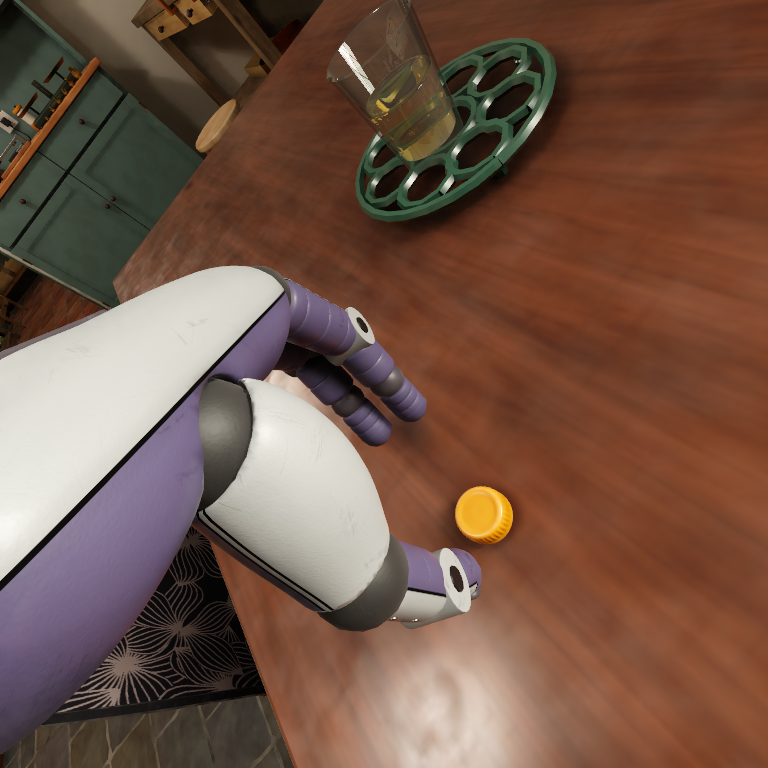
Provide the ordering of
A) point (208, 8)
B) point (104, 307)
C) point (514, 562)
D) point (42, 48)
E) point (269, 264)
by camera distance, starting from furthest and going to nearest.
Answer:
point (104, 307) → point (42, 48) → point (208, 8) → point (269, 264) → point (514, 562)

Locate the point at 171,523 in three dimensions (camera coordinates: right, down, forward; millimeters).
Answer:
(-30, 20, 65)

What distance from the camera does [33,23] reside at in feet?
8.15

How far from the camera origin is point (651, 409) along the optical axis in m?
0.21

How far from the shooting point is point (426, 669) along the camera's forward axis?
8.46 inches

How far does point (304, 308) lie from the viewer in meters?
0.14

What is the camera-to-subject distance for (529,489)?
223mm

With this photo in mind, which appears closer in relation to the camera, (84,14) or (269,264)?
(269,264)

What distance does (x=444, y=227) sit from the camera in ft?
1.14

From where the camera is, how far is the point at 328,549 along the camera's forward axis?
0.291ft

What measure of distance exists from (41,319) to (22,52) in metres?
2.96

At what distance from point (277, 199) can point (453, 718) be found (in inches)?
21.27

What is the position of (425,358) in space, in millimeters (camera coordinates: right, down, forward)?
(27, -17, 301)

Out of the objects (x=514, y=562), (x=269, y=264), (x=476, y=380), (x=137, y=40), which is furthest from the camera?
(x=137, y=40)

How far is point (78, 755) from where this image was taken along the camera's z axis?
58.12 inches

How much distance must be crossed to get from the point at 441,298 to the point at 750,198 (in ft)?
0.56

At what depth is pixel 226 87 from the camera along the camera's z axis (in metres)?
3.11

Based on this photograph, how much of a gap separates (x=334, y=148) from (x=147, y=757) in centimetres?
166.0

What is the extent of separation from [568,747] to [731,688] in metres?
0.06

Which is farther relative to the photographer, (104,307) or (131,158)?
(104,307)

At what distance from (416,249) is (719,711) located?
1.010ft

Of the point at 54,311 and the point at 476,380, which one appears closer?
the point at 476,380

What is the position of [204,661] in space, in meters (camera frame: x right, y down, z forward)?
(-0.215, 0.332, 0.547)
